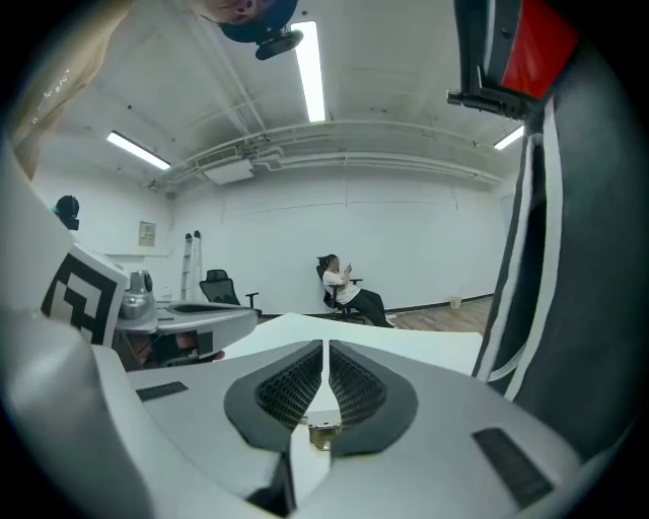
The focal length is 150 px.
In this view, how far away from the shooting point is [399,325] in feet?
7.300

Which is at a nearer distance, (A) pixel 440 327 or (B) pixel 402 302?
(A) pixel 440 327

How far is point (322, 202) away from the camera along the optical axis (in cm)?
268.6

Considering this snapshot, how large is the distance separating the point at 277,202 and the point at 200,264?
2087 millimetres

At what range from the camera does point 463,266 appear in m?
2.604

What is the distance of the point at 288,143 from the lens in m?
2.176

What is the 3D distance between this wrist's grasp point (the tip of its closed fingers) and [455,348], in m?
0.601

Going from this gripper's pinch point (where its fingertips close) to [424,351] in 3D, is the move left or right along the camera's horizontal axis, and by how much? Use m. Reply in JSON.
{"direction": "right", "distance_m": 0.345}

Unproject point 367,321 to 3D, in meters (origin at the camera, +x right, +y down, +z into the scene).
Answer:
(0.689, 0.984, 2.357)

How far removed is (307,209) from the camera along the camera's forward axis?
8.818 ft

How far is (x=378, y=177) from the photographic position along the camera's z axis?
2.675 metres

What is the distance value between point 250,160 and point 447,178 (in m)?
4.014

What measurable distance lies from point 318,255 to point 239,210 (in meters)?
1.808

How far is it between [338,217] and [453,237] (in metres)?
2.447

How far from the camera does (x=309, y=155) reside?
216.1 cm

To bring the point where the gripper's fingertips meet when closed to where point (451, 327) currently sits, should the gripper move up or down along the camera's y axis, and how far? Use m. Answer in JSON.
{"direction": "down", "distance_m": 0.980}

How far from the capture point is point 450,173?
91.26 inches

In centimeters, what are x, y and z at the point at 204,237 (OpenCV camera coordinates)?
(-253.5, -50.1, 271.3)

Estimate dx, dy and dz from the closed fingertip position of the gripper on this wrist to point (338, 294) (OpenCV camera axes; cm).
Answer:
(19.6, 43.0, 209.8)

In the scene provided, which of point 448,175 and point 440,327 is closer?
point 440,327

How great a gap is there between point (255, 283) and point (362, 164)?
2863 mm

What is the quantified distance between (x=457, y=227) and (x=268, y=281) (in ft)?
13.090

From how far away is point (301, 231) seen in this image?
268.6cm

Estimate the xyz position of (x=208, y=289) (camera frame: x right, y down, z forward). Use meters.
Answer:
(-1.568, 0.375, 1.753)

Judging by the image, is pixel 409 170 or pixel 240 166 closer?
pixel 240 166
